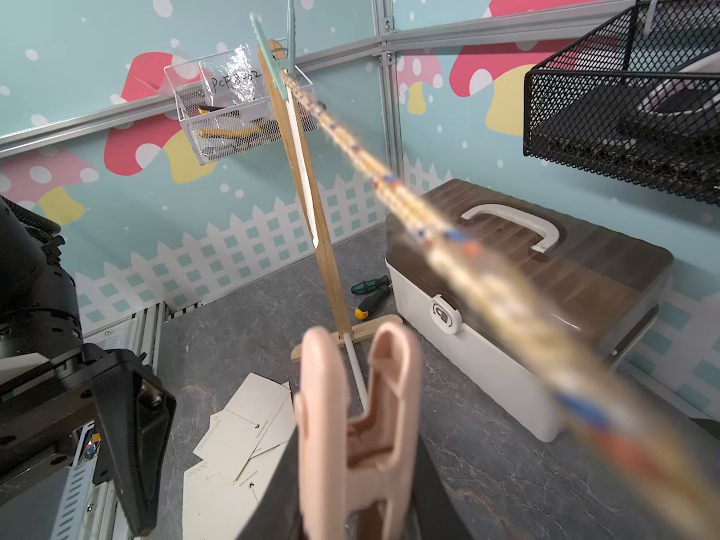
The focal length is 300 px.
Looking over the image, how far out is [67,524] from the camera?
42.8 centimetres

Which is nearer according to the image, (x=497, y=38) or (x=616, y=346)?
(x=616, y=346)

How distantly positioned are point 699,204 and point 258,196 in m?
0.772

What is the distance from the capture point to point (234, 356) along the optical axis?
2.006ft

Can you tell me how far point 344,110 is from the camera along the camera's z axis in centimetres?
75.9

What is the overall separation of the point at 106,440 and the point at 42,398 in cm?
4.4

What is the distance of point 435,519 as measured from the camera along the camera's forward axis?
0.205ft

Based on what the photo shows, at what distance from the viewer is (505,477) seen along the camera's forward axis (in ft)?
1.315

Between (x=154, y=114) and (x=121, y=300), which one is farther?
(x=121, y=300)

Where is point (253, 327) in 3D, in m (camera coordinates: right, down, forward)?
(-0.238, 0.117, 0.663)

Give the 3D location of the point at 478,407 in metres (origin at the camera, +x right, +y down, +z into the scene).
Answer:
(0.177, 0.192, 0.468)

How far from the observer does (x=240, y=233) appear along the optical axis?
0.784m

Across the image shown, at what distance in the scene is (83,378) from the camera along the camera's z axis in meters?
0.172

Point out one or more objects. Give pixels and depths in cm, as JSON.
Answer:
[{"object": "pink peg", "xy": [357, 420], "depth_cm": 7.3}]

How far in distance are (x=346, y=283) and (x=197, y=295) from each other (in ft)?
1.388

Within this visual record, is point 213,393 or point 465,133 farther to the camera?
point 465,133

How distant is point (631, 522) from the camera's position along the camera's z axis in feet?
1.165

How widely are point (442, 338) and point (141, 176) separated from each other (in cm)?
68.1
